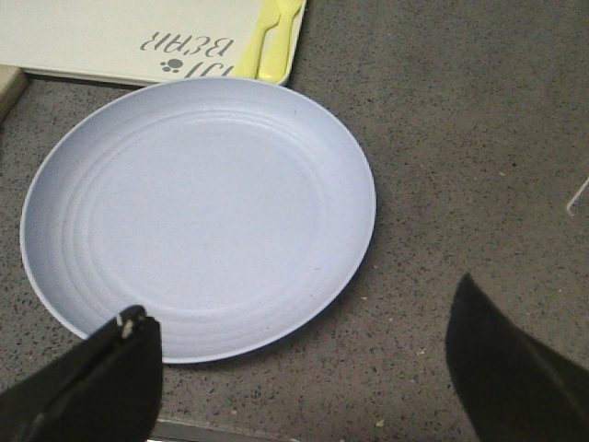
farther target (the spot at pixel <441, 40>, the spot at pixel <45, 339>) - The spot at pixel <441, 40>
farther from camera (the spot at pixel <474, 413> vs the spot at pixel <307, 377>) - The spot at pixel <307, 377>
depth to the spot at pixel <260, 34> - 43.6 centimetres
